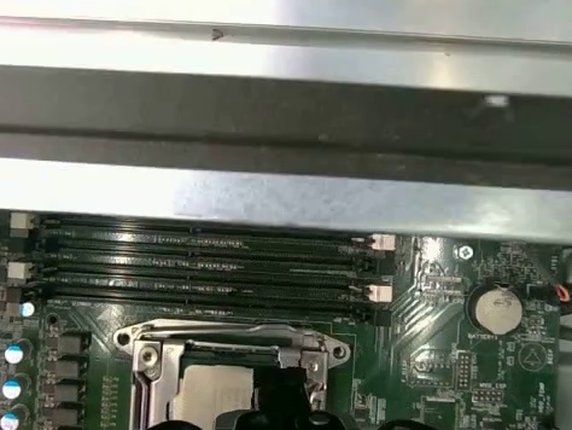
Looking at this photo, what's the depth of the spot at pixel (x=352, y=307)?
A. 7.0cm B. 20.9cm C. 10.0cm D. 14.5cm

B.

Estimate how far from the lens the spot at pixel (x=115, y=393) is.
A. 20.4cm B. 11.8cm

A.

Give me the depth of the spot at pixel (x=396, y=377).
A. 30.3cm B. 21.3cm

B.

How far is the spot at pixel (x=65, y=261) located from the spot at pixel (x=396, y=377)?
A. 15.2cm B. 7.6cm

A.

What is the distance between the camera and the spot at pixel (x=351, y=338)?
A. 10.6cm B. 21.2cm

B.

